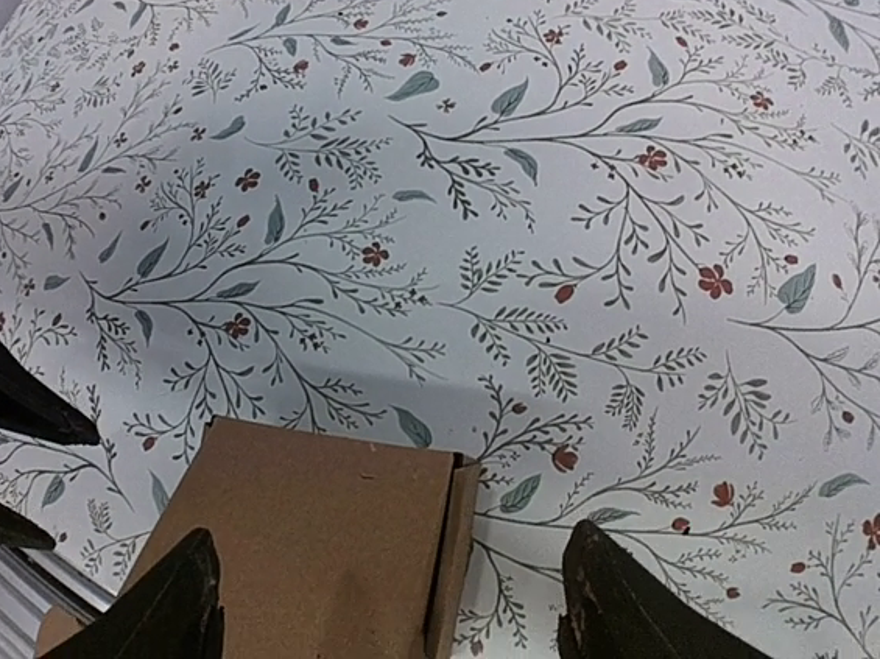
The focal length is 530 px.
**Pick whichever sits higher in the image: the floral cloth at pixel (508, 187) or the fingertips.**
the floral cloth at pixel (508, 187)

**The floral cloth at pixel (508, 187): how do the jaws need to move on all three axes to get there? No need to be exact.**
67 mm to the right, 17 mm up, 212 mm forward

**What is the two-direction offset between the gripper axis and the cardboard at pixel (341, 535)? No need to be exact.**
15 mm to the left, 59 mm down

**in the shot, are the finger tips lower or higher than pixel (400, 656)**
higher

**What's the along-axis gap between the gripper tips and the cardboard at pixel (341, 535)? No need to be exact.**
51 mm

